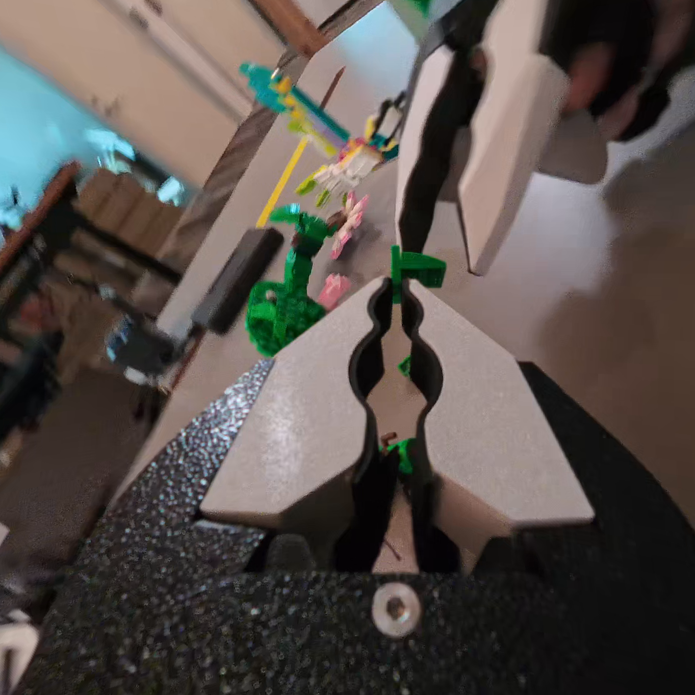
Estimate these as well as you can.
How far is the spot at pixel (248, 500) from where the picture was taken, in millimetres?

Looks like 70 mm.

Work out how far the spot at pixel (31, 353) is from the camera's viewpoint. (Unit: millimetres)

It's 2060 mm away.

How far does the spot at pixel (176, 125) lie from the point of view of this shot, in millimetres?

It's about 3931 mm away.

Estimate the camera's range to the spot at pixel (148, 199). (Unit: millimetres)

Approximately 3811 mm.

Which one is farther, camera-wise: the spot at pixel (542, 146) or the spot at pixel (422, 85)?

The spot at pixel (422, 85) is further.

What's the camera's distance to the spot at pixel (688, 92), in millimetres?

About 193 mm from the camera.

